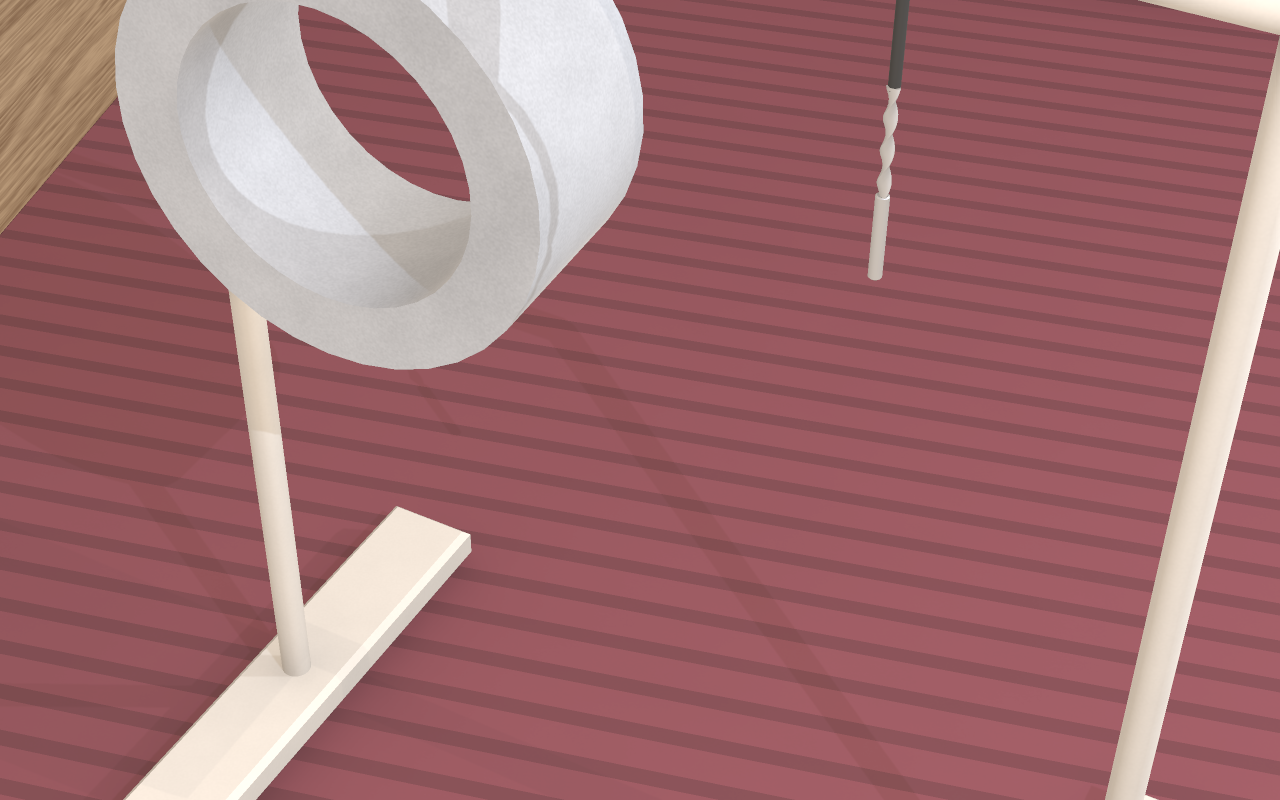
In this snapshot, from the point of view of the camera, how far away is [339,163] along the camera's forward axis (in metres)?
0.51

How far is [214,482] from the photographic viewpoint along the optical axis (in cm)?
75.8

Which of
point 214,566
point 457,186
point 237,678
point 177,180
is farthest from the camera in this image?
point 457,186

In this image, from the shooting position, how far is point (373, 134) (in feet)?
3.07

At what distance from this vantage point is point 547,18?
1.450ft

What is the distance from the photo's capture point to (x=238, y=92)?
0.49 m

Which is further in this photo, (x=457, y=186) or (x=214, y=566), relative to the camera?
(x=457, y=186)

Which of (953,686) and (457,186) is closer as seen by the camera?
(953,686)

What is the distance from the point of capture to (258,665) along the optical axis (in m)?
0.67

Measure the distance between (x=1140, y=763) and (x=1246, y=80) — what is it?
0.55 metres

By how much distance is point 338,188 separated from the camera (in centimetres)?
51.0

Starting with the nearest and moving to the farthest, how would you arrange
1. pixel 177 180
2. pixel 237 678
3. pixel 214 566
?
pixel 177 180, pixel 237 678, pixel 214 566

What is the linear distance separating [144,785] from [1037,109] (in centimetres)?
52.5

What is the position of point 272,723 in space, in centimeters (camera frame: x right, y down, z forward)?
(-11.3, 10.0, 65.0)

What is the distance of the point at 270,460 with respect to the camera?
0.61m

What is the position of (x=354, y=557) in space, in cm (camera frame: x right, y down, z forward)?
(-9.6, 5.3, 70.7)

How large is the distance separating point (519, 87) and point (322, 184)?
9.4 centimetres

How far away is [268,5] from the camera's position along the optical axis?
1.605ft

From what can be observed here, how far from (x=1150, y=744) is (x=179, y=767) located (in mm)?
294

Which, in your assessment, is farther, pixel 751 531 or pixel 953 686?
pixel 751 531

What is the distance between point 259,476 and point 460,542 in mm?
117

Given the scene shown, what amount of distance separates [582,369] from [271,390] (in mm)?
230

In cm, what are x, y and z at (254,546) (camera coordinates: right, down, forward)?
(-13.4, 5.1, 73.2)
